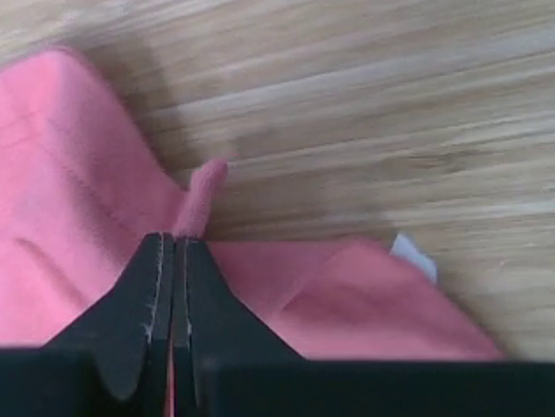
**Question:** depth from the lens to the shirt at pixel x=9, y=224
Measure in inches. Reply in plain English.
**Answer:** About 8.1 in.

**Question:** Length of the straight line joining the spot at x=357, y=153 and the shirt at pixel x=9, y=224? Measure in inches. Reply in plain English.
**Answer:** About 4.4 in, straight-line.

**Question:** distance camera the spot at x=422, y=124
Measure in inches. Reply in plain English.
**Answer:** Roughly 6.3 in.

